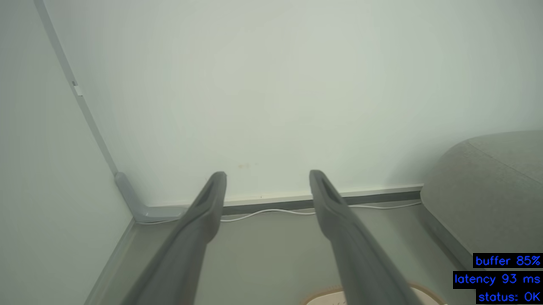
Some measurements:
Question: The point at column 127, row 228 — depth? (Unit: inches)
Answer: 26

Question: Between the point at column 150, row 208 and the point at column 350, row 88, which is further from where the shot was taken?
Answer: point at column 150, row 208

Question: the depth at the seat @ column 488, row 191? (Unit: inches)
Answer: 17

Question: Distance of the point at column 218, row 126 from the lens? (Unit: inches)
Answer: 23

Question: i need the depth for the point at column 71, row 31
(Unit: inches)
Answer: 17

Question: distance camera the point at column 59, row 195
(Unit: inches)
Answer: 17

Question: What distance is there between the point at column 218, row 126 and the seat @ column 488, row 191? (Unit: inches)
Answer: 27

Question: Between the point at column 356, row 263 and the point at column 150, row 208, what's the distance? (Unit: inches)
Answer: 31

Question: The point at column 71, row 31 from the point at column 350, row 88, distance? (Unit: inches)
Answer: 27

